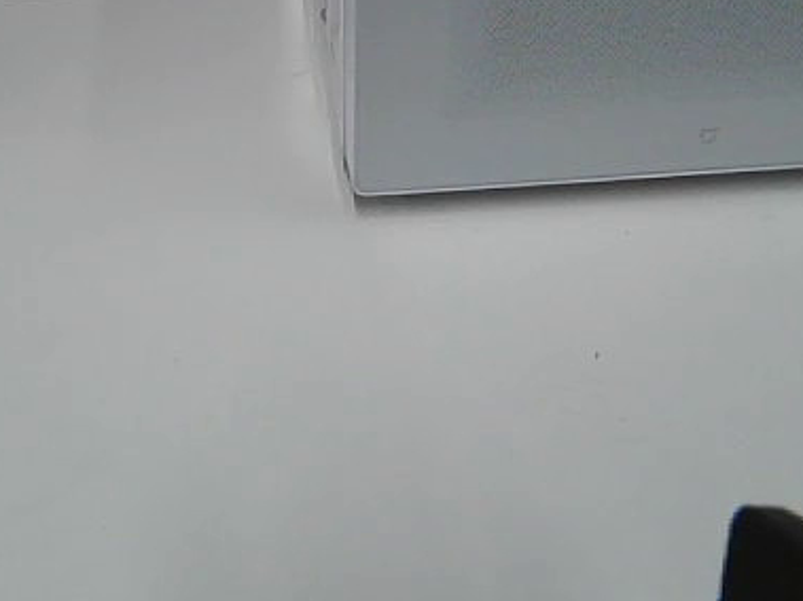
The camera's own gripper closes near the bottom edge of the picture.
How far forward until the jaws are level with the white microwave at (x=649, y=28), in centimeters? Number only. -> 36.8
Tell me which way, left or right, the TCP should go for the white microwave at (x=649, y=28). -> right
